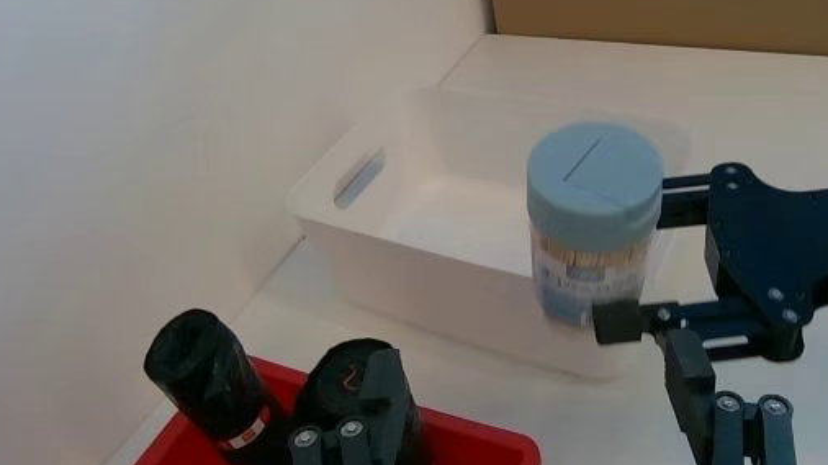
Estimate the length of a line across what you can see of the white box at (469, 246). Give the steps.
True span ≈ 21.6 cm
Opposite edges: (446, 334), (509, 96)
Span in pixels = √((509 - 446)² + (334 - 96)²) = 246 px
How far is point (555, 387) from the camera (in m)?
0.48
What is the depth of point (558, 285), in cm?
26.0
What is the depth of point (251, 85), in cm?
56.9
